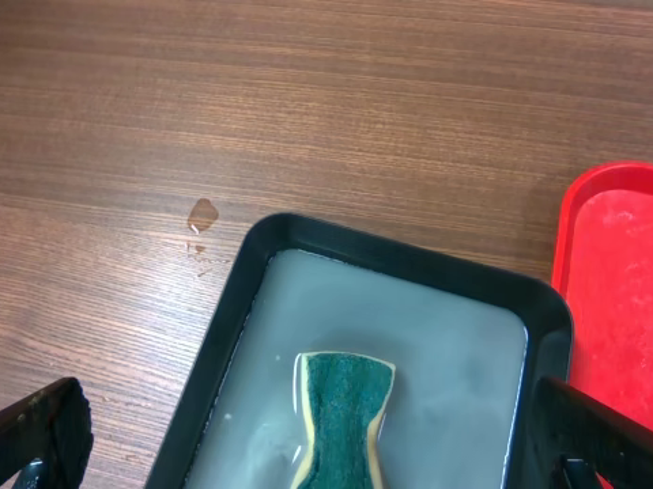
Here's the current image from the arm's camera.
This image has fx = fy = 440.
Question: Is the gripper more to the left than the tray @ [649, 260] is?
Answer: Yep.

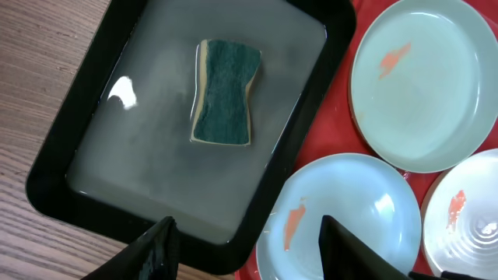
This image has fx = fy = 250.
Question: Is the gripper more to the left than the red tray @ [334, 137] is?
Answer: Yep.

